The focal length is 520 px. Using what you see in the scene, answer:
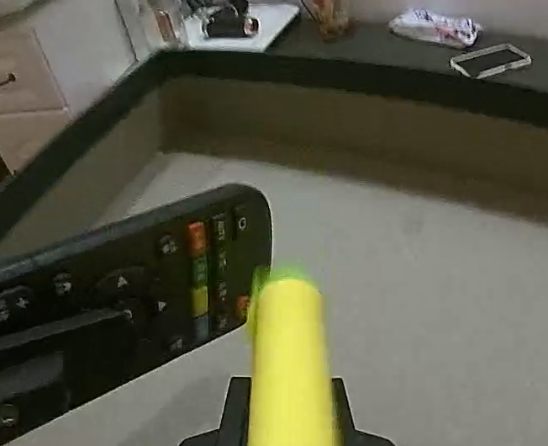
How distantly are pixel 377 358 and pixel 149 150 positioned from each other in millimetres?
174

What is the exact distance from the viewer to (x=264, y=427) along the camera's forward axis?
0.291ft

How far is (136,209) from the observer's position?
0.258 metres

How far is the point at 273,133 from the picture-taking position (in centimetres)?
26.4

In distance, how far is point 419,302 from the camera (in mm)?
189

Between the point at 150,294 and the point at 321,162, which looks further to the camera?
the point at 321,162

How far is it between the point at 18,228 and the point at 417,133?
184 mm

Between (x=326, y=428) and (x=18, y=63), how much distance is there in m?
0.989

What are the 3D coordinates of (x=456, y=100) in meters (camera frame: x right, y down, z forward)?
(0.079, -0.054, 0.212)

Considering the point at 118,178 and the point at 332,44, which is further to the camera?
the point at 332,44

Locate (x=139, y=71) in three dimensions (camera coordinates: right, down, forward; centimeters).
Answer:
(-7.1, -8.1, 26.2)

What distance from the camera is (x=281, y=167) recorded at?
261mm

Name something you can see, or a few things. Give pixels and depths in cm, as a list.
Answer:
- yellow tube [292,411]: 9.0 cm

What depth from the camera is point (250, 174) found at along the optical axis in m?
0.262

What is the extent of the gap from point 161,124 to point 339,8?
910 mm

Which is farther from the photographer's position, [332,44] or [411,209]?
[332,44]

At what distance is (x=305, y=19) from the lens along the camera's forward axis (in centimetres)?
118.2

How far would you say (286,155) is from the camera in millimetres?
264
